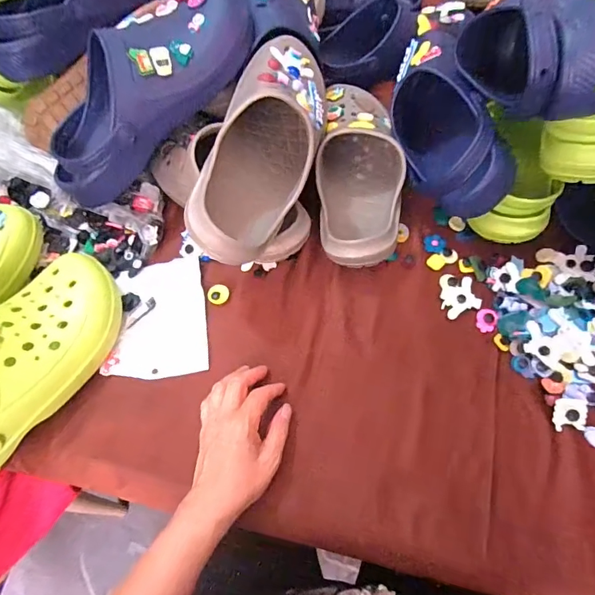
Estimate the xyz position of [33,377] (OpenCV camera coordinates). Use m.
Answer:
(-0.254, 0.077, 0.416)

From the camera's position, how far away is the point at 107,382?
0.463 metres

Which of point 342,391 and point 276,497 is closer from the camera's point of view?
point 276,497

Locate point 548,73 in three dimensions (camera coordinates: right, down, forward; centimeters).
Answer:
(20.5, -18.2, 35.2)

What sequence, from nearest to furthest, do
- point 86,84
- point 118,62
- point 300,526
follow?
1. point 300,526
2. point 118,62
3. point 86,84

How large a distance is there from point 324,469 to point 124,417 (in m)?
0.213

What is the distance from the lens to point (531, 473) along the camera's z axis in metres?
0.410

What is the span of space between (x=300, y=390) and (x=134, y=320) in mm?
209

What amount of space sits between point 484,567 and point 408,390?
0.541 ft

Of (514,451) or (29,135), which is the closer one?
(514,451)

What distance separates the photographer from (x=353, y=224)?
0.530m

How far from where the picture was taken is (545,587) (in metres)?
0.363

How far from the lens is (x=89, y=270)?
47.5 cm

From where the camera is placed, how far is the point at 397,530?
0.396 meters

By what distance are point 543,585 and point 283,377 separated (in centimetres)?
28.9

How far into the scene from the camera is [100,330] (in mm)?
460

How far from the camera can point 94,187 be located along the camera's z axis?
524 mm

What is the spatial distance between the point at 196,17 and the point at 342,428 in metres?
0.477

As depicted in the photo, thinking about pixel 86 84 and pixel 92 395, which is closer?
pixel 92 395

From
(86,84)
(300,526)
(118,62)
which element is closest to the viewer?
(300,526)

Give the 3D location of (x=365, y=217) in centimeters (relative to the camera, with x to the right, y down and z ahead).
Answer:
(8.5, -9.9, 53.8)

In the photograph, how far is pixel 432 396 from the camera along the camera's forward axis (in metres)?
0.451

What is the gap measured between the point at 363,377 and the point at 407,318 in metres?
0.086
